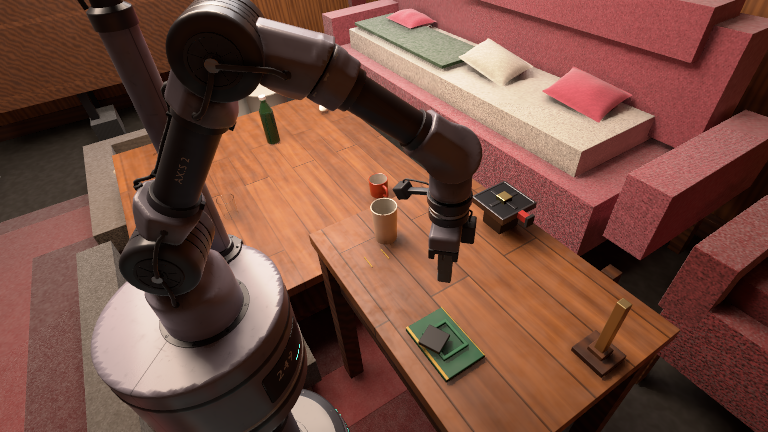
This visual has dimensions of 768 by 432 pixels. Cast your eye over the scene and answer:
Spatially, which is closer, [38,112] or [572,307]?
[572,307]

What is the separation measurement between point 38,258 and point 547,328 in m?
2.651

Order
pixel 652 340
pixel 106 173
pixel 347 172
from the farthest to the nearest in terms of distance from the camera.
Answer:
1. pixel 106 173
2. pixel 347 172
3. pixel 652 340

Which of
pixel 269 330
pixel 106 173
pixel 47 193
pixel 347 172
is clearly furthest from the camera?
pixel 47 193

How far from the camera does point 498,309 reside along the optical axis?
98.3 cm

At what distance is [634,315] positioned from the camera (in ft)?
3.117

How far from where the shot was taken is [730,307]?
4.098 ft

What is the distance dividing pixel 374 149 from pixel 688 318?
57.27 inches

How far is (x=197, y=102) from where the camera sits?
0.463 m

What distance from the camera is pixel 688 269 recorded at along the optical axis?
124.4 cm

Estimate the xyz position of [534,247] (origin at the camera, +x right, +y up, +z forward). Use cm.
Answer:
(40.6, -8.5, 112.5)

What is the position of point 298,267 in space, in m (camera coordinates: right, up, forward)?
(-0.318, -0.192, 1.550)

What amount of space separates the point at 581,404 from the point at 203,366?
0.701 m

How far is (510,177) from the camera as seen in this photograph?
1.972m

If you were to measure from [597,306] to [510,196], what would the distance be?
345 millimetres

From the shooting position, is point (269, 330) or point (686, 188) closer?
point (269, 330)

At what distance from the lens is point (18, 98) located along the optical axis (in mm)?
2807

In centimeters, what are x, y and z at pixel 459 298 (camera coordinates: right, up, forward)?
(18.4, -20.1, 101.3)

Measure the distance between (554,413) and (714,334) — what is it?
80.7 cm

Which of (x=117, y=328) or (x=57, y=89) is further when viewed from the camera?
(x=57, y=89)

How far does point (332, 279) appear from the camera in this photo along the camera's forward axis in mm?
1273

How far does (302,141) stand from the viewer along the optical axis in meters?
2.226

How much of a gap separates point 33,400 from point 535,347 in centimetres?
196.2
